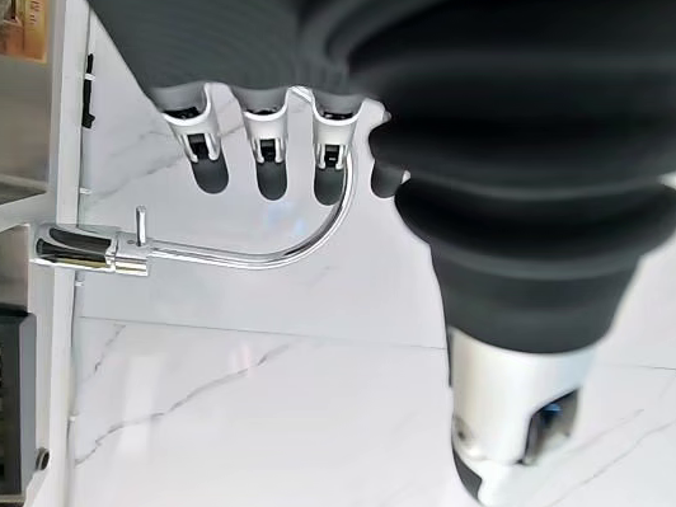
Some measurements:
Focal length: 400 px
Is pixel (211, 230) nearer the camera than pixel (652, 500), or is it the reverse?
pixel (211, 230)
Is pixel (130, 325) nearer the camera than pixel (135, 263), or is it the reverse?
pixel (135, 263)
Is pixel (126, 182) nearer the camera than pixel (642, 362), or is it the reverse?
pixel (126, 182)
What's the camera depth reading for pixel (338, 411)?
~657 mm
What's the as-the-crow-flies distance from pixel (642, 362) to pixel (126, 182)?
~898 mm
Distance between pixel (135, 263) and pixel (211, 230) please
~154 mm
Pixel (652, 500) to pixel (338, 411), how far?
~728 mm
